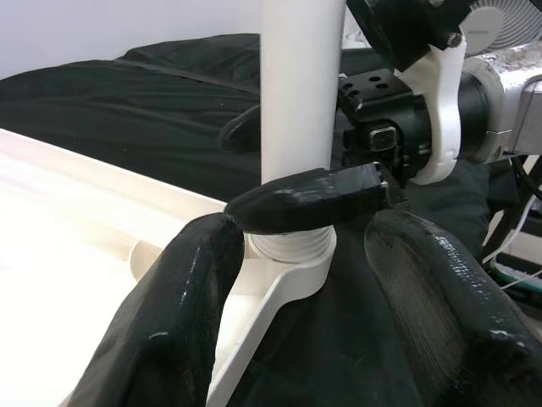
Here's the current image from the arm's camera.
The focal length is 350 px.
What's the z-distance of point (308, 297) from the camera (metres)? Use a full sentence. As far as I can tell, point (308, 297) is 0.236m from the camera.
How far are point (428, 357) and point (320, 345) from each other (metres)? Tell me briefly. A string stretched from point (428, 357) to point (320, 345) would measure 0.153m.
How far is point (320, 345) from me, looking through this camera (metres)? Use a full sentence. As far as I can tell, point (320, 345) is 0.209m from the camera.
